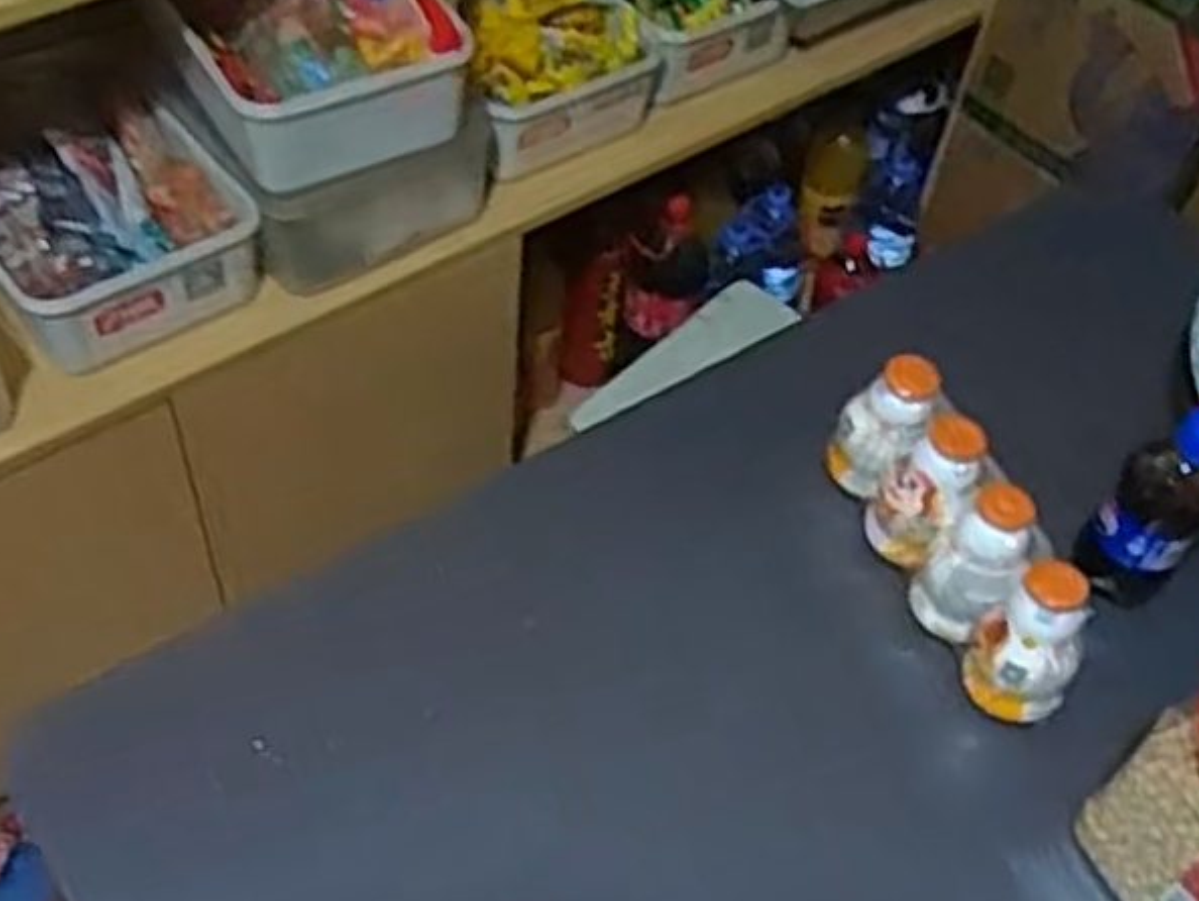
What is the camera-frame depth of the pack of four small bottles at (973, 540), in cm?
81.8
